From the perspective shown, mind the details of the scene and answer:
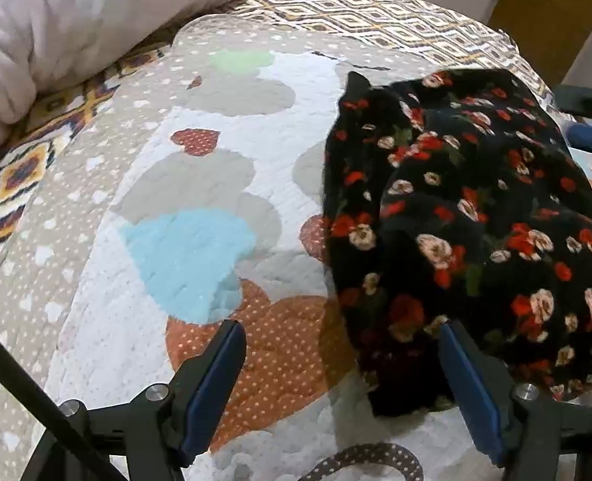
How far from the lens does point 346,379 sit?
7.15 inches

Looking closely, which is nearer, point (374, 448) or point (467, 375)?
point (467, 375)

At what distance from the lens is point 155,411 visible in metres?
0.075

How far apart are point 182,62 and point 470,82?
1.149ft

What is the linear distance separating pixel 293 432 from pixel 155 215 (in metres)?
0.172

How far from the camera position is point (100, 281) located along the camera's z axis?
0.192m

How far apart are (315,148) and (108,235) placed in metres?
0.195

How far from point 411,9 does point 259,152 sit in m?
0.920

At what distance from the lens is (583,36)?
5.457 ft

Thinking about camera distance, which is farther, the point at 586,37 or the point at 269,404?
the point at 586,37

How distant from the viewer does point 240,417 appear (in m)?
0.161

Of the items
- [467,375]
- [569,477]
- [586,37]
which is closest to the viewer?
[467,375]

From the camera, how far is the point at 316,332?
0.197 meters

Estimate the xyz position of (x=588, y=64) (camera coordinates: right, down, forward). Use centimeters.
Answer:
(251.2, -159.4, 174.0)

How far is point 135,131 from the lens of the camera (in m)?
0.280

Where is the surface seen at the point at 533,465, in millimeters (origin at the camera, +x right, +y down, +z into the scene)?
(44, 45, 40)

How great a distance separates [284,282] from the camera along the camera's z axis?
21.5 cm

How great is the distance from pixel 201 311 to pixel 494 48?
3.568 ft

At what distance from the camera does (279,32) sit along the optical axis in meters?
0.482

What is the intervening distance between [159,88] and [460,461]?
44.0 centimetres

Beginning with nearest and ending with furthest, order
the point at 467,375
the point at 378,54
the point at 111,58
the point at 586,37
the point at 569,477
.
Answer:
the point at 467,375 < the point at 569,477 < the point at 111,58 < the point at 378,54 < the point at 586,37

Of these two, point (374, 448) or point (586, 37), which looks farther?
point (586, 37)

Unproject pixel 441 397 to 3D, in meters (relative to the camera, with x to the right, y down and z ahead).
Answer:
(0.076, 0.086, 0.152)
